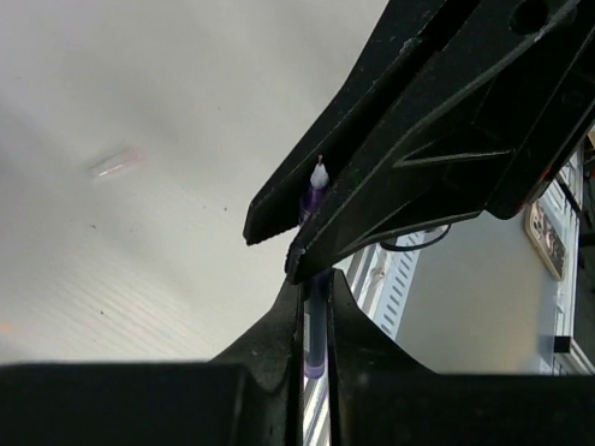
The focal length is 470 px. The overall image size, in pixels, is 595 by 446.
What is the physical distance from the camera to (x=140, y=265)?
305 mm

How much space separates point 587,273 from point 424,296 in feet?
13.060

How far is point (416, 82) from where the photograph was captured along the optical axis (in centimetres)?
10.9

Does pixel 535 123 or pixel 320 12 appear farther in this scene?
pixel 320 12

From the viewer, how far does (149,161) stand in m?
0.322

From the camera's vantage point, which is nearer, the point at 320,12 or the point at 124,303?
the point at 124,303

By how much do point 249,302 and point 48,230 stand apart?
0.147 meters

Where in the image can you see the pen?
(314, 346)

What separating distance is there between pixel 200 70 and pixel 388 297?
0.276 metres

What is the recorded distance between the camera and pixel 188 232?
0.333 m

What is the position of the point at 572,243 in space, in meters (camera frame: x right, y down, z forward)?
(0.530, 0.039, 0.878)

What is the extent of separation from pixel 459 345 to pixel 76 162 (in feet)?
1.491

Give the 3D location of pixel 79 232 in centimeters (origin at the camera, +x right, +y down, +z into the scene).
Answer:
(-12.8, 0.6, 28.4)

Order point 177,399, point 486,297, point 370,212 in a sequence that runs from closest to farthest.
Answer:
point 177,399, point 370,212, point 486,297

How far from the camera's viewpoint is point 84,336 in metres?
0.276

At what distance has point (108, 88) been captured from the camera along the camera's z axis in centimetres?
31.1

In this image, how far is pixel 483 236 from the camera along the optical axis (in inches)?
25.09

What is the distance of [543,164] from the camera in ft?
0.451
